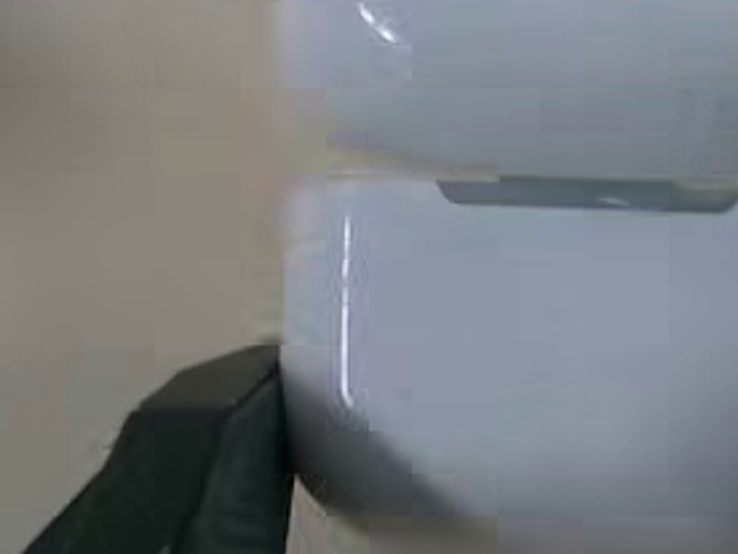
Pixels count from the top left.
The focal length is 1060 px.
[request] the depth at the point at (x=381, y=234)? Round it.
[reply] About 9 cm.
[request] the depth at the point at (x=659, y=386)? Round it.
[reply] About 8 cm.
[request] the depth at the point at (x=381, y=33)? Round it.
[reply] About 8 cm.
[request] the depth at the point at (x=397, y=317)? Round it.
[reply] About 8 cm.
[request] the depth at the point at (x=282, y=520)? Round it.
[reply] About 9 cm.
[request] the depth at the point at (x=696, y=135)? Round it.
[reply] About 8 cm.
